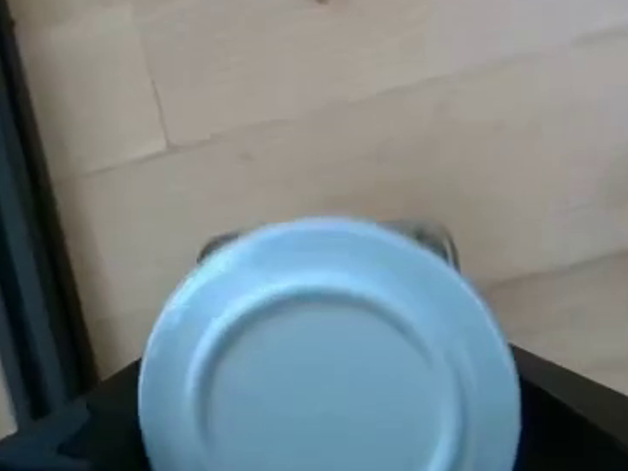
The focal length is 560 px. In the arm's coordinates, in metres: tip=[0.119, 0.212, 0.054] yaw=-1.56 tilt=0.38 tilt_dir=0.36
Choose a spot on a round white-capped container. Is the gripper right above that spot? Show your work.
Round white-capped container: pixel (328, 413)
Spot straight below the gripper: (322, 360)
Gap right in the picture ≈ 0.003 m
Gap up in the picture ≈ 0.001 m
Picture right, in the arm's axes = (cos(yaw), sin(yaw)) = (cos(-1.56), sin(-1.56)) = (0.011, -1.000)
Picture up, in the arm's axes = (-sin(yaw), cos(yaw)) = (1.000, 0.011)
Move = gap right × picture right + gap up × picture up = 0.003 × (0.011, -1.000) + 0.001 × (1.000, 0.011) = (0.001, -0.003) m
Target = tip + move = (0.119, 0.212) + (0.001, -0.003) = (0.120, 0.209) m
Length of the move = √(0.001² + (-0.003)²) = 0.003 m
Lined up (within 0.02 m)? 0.003 < 0.02, so yes
